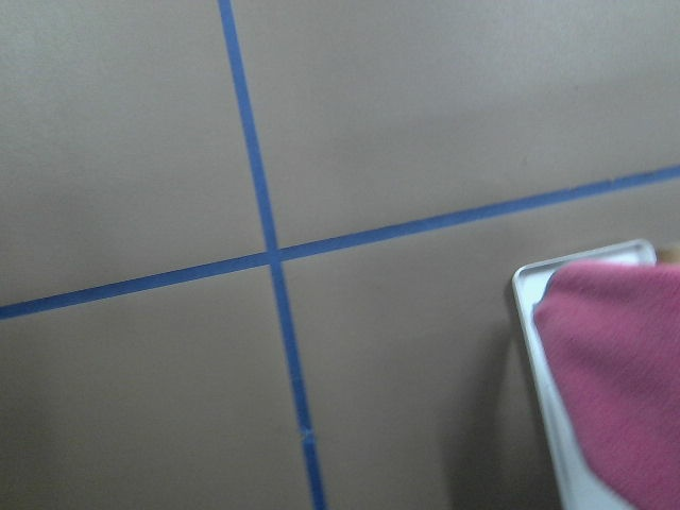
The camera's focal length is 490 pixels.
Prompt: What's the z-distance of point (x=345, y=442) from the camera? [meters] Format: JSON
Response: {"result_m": 0.37}

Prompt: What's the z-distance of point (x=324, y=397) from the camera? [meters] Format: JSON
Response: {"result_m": 0.37}

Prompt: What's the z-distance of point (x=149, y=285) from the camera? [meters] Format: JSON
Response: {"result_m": 0.38}

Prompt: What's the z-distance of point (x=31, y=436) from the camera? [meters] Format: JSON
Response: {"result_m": 0.36}

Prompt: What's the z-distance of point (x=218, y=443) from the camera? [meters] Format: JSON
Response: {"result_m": 0.37}

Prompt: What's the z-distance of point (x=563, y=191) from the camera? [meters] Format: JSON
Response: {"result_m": 0.38}

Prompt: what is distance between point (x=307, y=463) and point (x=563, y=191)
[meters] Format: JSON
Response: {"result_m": 0.28}

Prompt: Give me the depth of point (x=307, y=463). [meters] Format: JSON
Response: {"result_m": 0.36}

